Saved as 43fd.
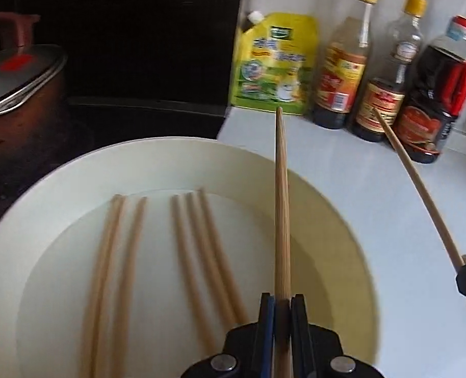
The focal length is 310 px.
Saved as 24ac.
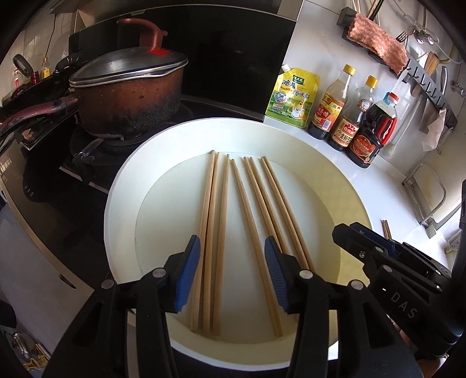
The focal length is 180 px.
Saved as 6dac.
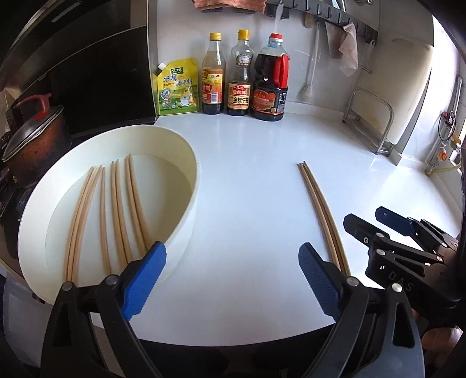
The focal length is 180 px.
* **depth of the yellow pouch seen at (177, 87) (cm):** 44.7
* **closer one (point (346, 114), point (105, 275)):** point (105, 275)
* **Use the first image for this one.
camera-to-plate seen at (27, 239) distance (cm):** 23.0
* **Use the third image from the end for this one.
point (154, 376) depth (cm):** 18.1
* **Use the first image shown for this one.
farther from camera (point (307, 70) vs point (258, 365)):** point (307, 70)
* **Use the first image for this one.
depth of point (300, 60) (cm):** 48.5
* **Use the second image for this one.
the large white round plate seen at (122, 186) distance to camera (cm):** 14.4
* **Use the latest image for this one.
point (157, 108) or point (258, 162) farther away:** point (157, 108)
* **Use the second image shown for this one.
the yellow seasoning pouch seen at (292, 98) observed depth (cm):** 44.0
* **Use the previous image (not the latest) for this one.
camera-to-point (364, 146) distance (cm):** 40.2
